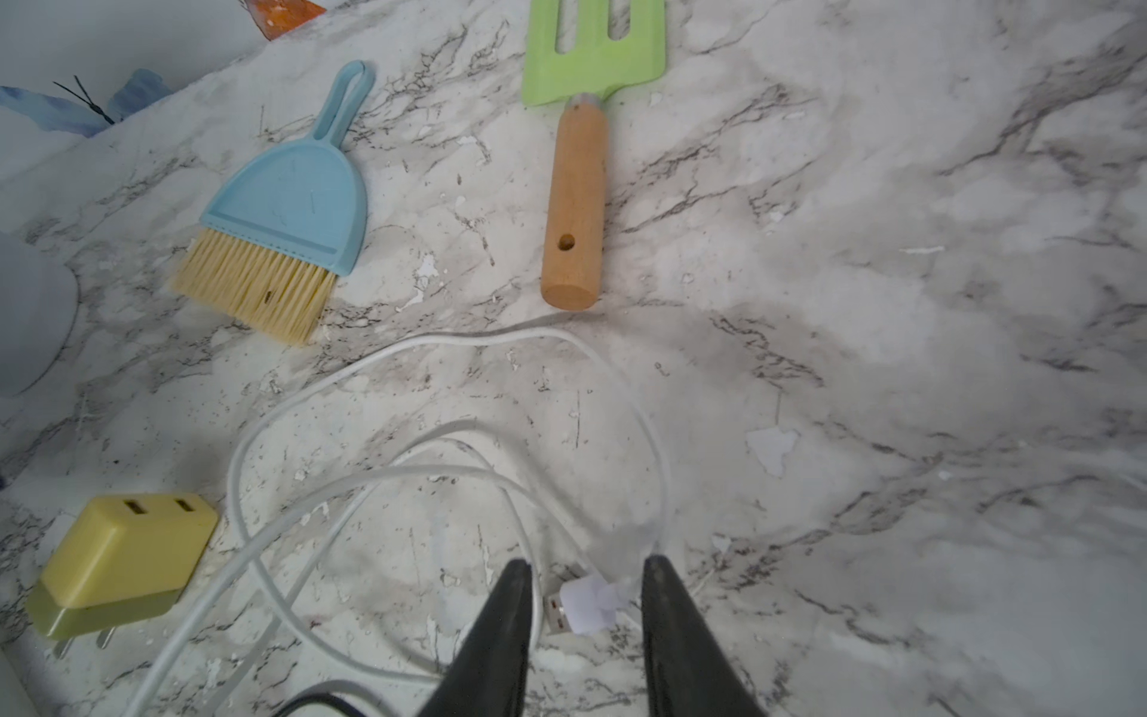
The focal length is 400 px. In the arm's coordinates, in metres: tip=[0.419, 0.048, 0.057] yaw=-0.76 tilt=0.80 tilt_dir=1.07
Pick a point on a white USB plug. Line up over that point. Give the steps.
White USB plug: pixel (584, 606)
Going straight down, the gripper lands at: (614, 554)
Offset right in the picture ≈ -0.010 m
Offset up in the picture ≈ -0.015 m
Picture right, in the arm's axes = (cos(yaw), sin(yaw)) = (cos(-0.76), sin(-0.76)) = (0.725, -0.689)
Picture up, in the arm's axes = (-sin(yaw), cos(yaw)) = (0.689, 0.725)
Move = offset right × picture right + offset up × picture up = -0.010 × (0.725, -0.689) + (-0.015) × (0.689, 0.725) = (-0.018, -0.004) m
Goal = tip + move = (0.419, 0.048) + (-0.018, -0.004) = (0.401, 0.044) m
Distance to move = √((-0.018)² + (-0.004)²) = 0.018 m
Lined up already (within 0.02 m)? 0.018 < 0.02, so yes
